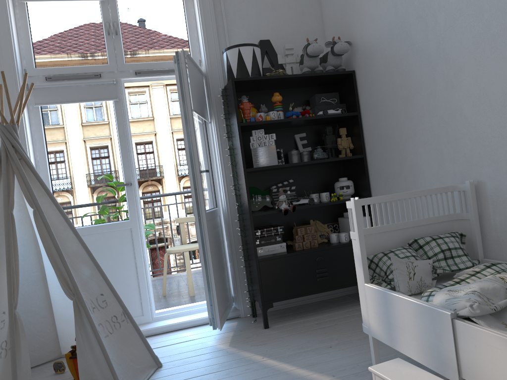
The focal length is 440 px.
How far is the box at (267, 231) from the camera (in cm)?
312.7
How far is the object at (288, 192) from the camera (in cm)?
324.9
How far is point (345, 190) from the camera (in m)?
3.19
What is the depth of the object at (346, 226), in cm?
325.8
